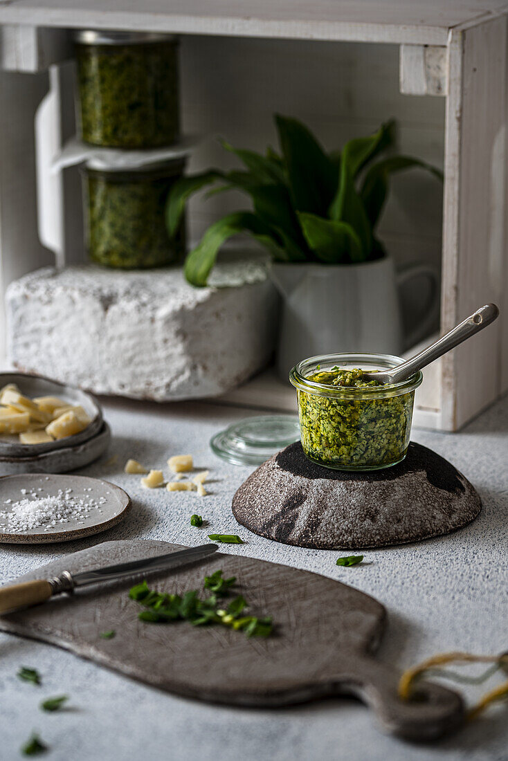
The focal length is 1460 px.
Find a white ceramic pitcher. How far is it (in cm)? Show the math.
Pixel: (347, 308)
Endpoints: (282, 317), (437, 297)
Span in pixels = √((437 − 282)² + (317 − 297)²) = 156 px
True span ≈ 12.9 cm
Depth = focal length × true span / span in pixels = 1460 × 12.9 / 156 = 120.7 cm
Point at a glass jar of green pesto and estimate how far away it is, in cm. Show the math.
Pixel: (354, 411)
Endpoints: (298, 363), (403, 457)
Span in pixels = √((403 − 298)² + (457 − 363)²) = 141 px
True span ≈ 9.3 cm
Depth = focal length × true span / span in pixels = 1460 × 9.3 / 141 = 96.3 cm
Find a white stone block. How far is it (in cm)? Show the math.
Pixel: (143, 328)
Endpoints: (8, 328), (275, 331)
Span in pixels = √((275 − 8)² + (331 − 328)²) = 267 px
True span ≈ 21.7 cm
Depth = focal length × true span / span in pixels = 1460 × 21.7 / 267 = 118.7 cm
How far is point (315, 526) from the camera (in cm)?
95.4
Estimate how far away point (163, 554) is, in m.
0.91
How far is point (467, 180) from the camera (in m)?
1.09
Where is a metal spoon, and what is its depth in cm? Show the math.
Pixel: (437, 346)
Endpoints: (367, 380), (498, 310)
Span in pixels = √((498 − 367)² + (380 − 310)²) = 149 px
True span ≈ 9.8 cm
Depth = focal length × true span / span in pixels = 1460 × 9.8 / 149 = 96.0 cm
